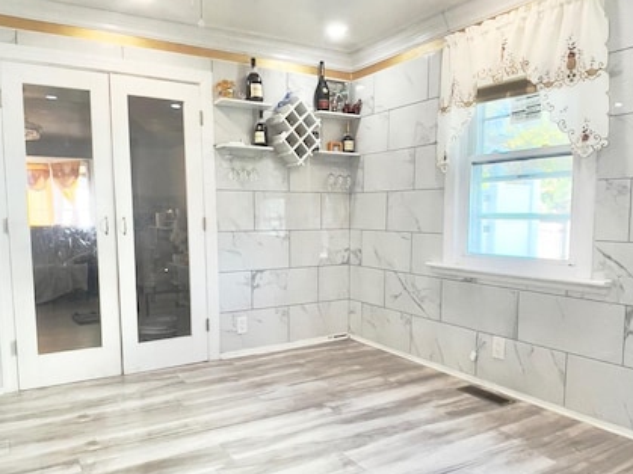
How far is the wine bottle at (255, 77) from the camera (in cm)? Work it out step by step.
Edges: (254, 57), (254, 101)
Actual span ≈ 33.2 cm
Apparent span = 101 - 57 = 44 px
Focal length ≈ 490 px
Depth = focal length · actual span / apparent span = 490 · 33.2 / 44 = 369.7 cm
